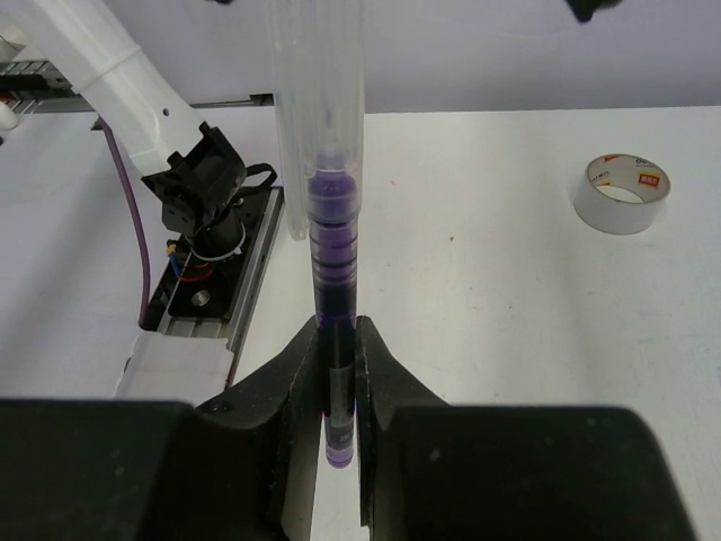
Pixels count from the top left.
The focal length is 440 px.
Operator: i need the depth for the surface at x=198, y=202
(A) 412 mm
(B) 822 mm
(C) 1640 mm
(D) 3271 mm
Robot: A
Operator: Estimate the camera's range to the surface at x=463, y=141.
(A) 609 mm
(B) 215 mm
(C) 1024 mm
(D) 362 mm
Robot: A
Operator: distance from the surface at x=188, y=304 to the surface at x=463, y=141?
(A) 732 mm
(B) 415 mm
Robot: B
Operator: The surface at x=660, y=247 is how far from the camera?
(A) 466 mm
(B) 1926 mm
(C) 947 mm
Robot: A
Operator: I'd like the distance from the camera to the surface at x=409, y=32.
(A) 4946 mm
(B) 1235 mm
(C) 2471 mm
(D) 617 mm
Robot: D
